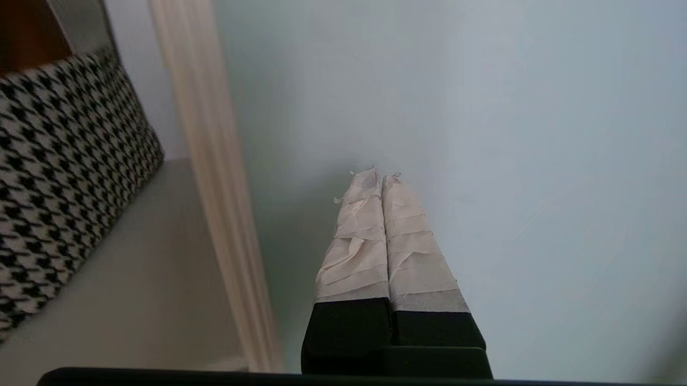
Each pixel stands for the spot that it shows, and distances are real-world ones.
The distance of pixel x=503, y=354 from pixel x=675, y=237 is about 160 mm.
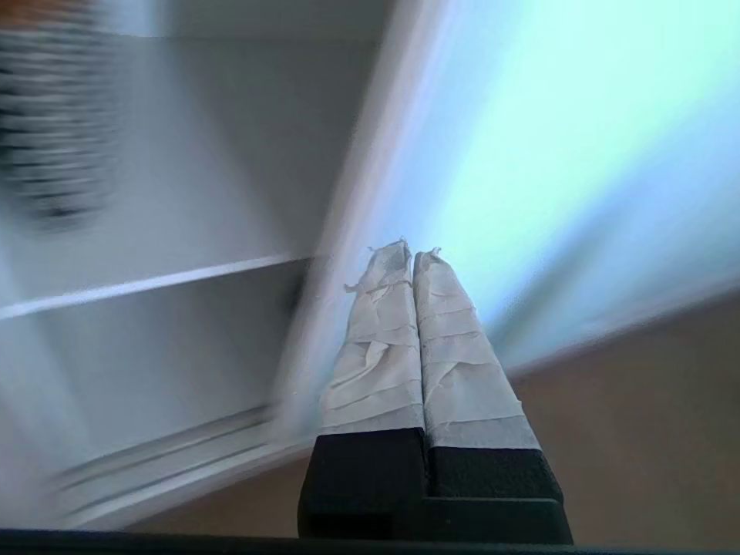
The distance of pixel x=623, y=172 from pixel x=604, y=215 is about 81 mm.
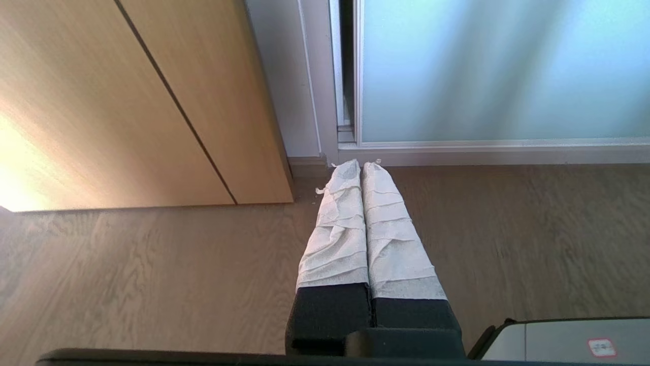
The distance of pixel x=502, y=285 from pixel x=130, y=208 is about 949 mm.
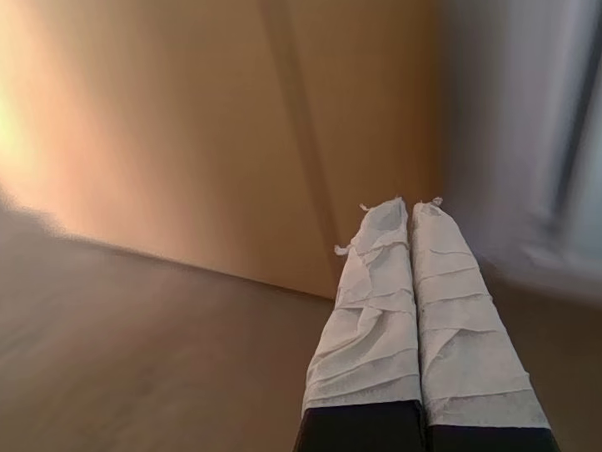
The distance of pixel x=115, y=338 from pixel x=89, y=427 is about 161 mm.
